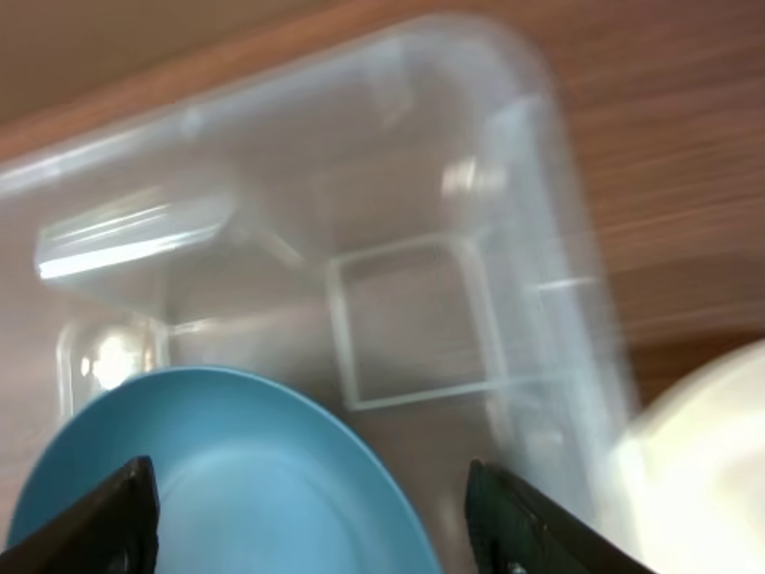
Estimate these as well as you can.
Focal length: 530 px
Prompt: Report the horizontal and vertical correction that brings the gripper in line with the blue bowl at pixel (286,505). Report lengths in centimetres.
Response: 1.8 cm to the left; 10.6 cm down

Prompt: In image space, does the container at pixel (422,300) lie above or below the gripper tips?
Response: Above

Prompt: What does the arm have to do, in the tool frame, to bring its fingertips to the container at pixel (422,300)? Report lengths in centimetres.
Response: 4.5 cm to the right; 3.7 cm down; 15.4 cm forward

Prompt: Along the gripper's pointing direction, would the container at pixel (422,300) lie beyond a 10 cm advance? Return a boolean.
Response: True

